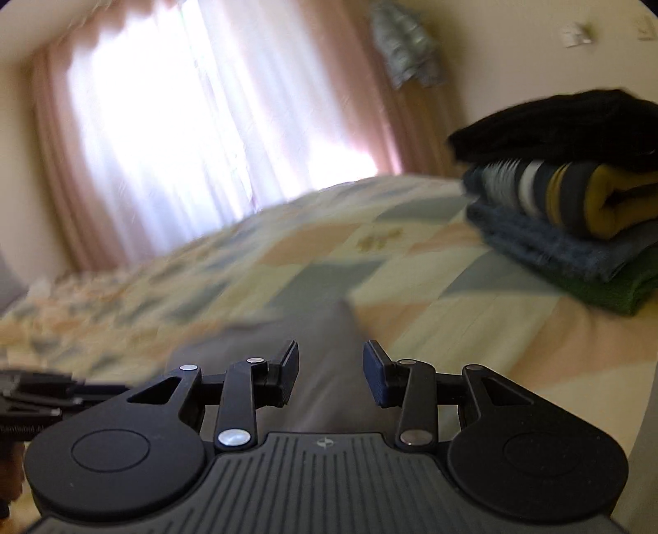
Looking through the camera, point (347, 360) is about 214 millimeters away.
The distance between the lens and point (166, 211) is 1786 millimeters.
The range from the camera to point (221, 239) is 1076 millimeters.
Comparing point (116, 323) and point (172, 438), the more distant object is point (116, 323).
